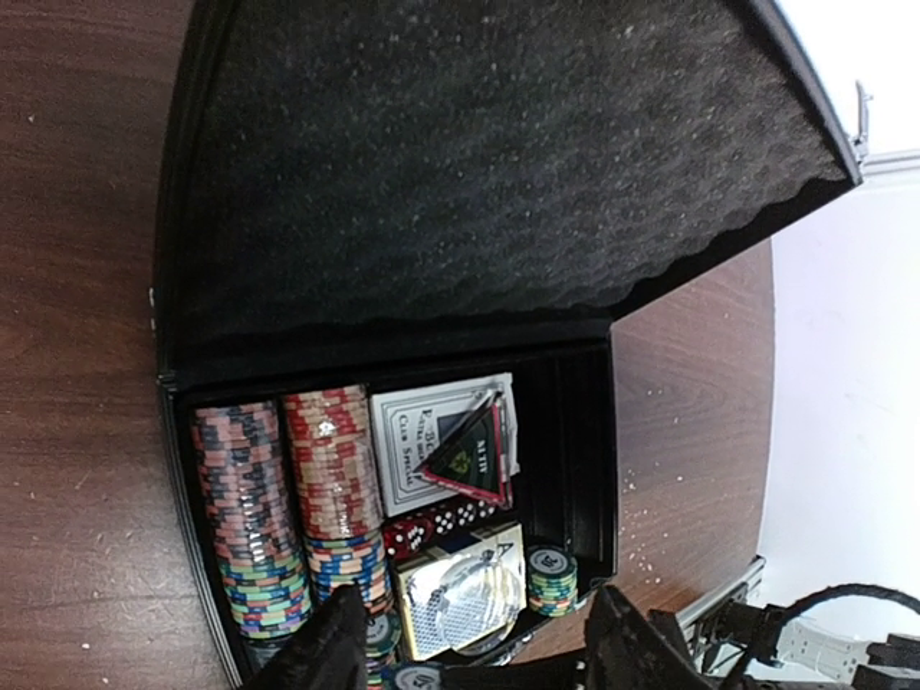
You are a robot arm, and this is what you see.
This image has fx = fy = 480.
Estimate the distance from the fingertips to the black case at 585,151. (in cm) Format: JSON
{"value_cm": 13.0}
